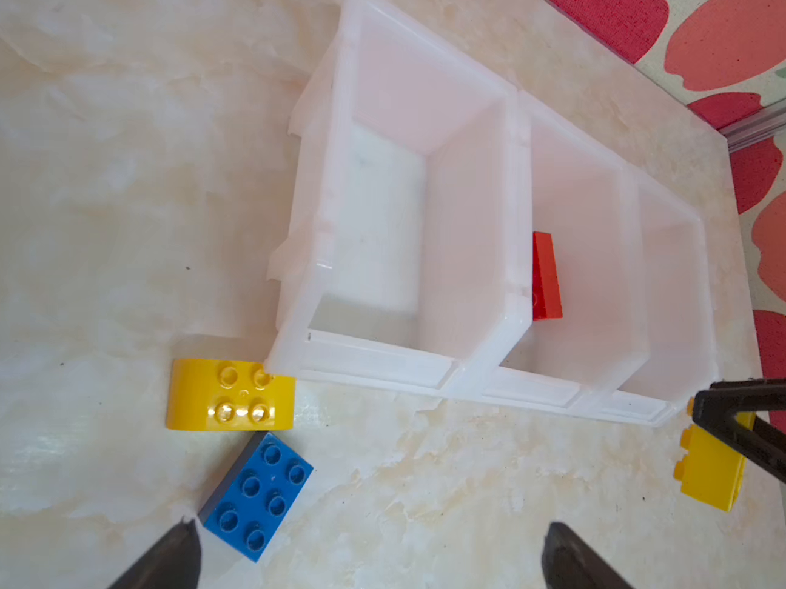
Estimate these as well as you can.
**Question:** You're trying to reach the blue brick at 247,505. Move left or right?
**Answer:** left

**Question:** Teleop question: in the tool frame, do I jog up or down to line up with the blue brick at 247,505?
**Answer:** down

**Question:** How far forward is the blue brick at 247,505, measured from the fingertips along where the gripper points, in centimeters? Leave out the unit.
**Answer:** 7.4

